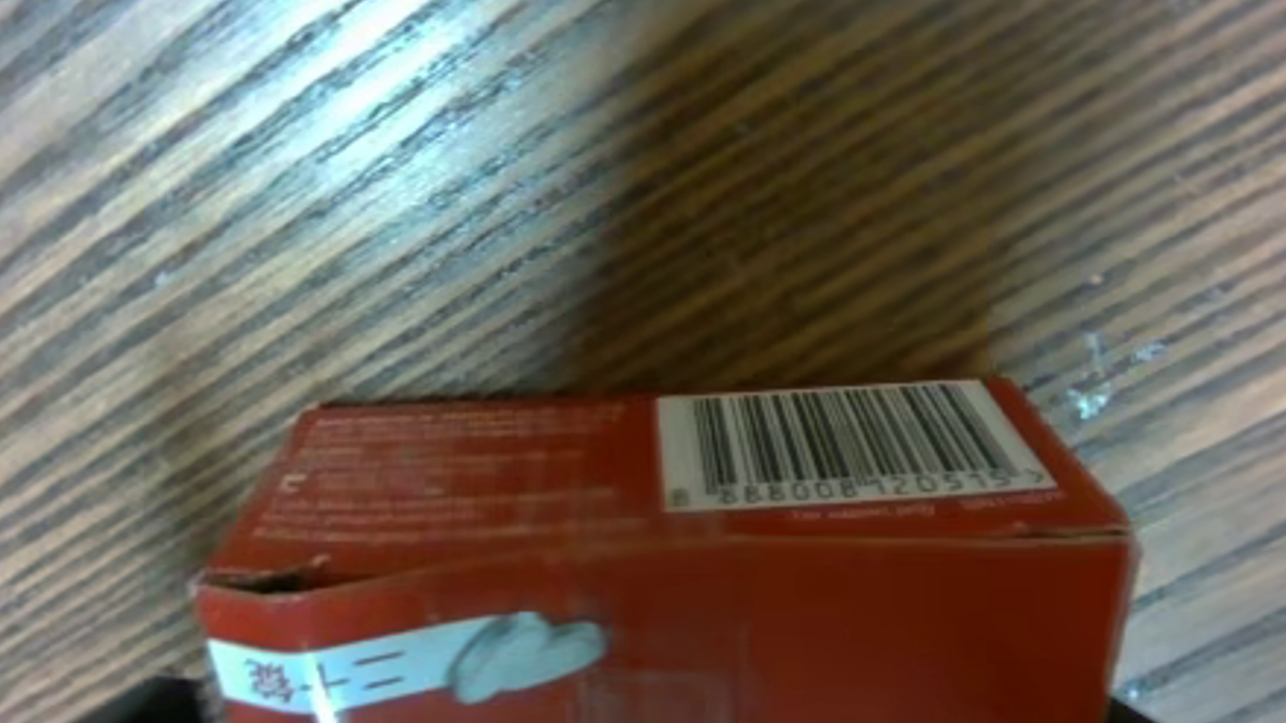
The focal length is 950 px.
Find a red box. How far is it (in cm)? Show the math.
Pixel: (660, 651)
Opposite edges: (212, 654), (1115, 645)
Apparent span = √((1115 - 212)² + (654 - 645)²) = 903 px
True span ≈ 6.6 cm
Depth = focal length · true span / apparent span = 950 · 6.6 / 903 = 6.9 cm
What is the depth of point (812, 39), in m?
0.085
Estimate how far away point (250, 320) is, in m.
0.096
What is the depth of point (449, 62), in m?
0.086
